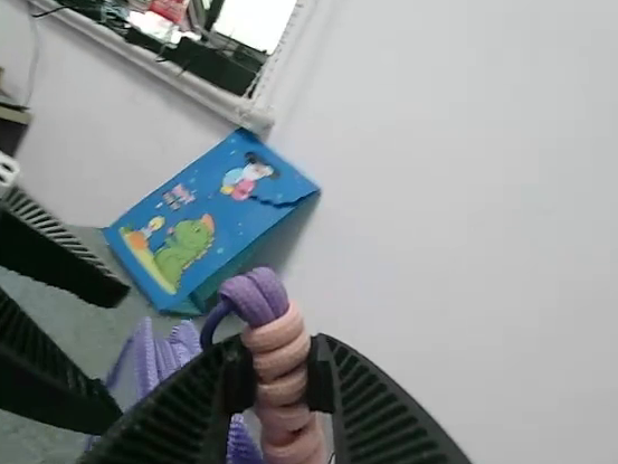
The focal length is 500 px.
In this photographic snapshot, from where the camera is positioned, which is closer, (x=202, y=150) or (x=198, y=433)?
(x=198, y=433)

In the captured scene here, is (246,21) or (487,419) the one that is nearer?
(487,419)

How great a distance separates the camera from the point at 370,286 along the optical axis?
0.633 meters

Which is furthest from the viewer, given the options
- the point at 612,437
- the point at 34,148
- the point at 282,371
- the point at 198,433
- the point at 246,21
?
the point at 34,148

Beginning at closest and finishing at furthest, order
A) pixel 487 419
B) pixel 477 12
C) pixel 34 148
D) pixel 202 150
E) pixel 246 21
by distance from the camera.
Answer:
pixel 487 419 → pixel 477 12 → pixel 202 150 → pixel 246 21 → pixel 34 148

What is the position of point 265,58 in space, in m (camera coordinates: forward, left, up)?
(0.890, 0.076, 0.302)

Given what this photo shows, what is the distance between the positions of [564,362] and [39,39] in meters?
1.293

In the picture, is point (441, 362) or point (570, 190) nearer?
point (570, 190)

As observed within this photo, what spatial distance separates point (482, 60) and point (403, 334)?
0.332 m

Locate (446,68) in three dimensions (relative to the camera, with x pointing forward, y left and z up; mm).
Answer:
(609, -165, 196)

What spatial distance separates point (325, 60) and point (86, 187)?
1.962 ft

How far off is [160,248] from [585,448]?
0.547 metres

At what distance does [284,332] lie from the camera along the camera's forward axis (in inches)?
4.53

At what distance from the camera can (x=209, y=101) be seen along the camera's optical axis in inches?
31.77

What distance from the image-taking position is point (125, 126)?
3.225 feet

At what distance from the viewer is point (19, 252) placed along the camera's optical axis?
19.5 cm

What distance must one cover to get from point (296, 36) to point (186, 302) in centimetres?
41.6

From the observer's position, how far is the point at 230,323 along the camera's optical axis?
2.277ft

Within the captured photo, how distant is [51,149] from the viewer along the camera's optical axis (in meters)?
1.140

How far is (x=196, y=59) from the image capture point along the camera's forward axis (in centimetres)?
85.8

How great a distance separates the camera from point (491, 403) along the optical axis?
1.752 ft

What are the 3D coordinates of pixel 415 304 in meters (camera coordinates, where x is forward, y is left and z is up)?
(0.595, -0.126, -0.087)

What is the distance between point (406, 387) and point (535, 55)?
40.0 cm
